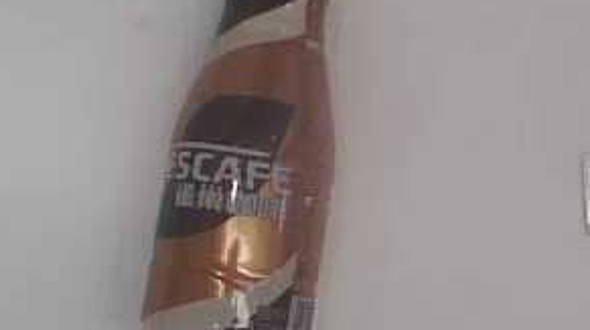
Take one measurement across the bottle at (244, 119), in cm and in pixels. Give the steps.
True size ≈ 5.0 cm
Endpoints: (182, 109), (330, 133)
Size in the image = √((330 - 182)² + (133 - 109)²) = 150 px
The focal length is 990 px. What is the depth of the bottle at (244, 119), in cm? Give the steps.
Distance from the camera = focal length × true size / size in the image = 990 × 5.0 / 150 = 33.0 cm
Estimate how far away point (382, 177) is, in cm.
37.3
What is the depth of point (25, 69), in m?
0.369
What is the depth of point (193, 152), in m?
0.321
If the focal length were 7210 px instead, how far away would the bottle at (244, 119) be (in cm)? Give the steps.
Distance from the camera = focal length × true size / size in the image = 7210 × 5.0 / 150 = 240.3 cm
